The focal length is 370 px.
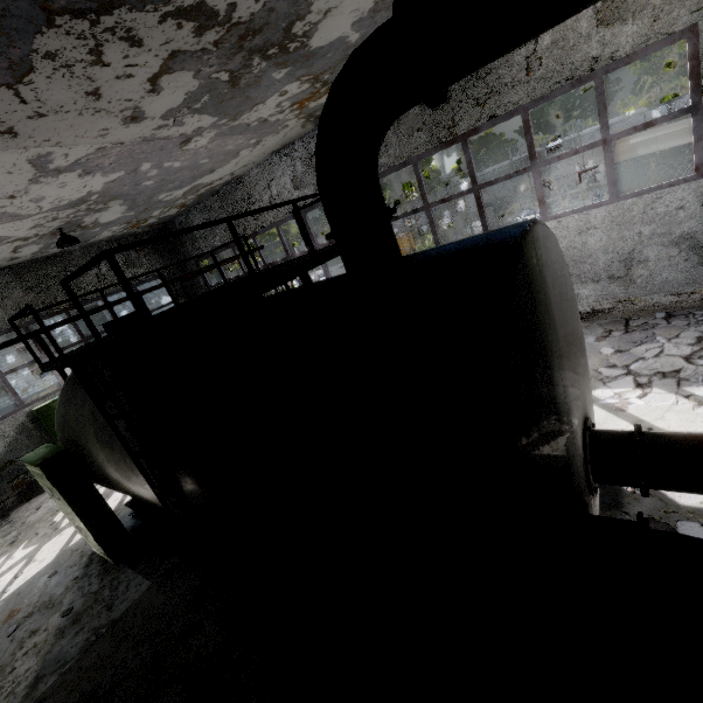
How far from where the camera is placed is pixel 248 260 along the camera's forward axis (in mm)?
3979

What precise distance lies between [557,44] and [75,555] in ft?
46.8

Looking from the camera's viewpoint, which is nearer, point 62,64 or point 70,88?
point 62,64

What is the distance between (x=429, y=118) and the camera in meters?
8.97

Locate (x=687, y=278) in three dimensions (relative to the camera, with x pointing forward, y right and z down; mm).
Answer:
(7897, 6962, -1520)

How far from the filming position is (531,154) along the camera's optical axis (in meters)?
8.30

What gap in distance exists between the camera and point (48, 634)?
6.03 meters

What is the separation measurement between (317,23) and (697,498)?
788cm

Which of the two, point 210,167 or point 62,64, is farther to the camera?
point 210,167

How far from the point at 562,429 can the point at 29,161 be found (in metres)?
8.33

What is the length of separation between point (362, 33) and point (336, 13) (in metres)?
1.08

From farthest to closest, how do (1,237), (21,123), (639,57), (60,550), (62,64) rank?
(1,237), (60,550), (639,57), (21,123), (62,64)

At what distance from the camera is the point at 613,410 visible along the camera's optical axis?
6.14 m

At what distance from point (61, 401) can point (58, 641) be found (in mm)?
4128

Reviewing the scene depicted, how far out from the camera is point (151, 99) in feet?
18.3

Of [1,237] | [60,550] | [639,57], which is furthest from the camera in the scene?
[1,237]

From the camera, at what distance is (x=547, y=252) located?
338 cm

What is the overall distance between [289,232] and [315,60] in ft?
177

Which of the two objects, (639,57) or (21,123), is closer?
(21,123)

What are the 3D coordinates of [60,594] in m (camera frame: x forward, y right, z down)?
(6.86, -5.45, 4.55)

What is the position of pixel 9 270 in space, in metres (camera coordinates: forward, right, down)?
(12.03, -11.18, -2.66)

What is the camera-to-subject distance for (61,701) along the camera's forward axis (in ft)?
15.9

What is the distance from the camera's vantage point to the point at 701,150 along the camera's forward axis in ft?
22.9
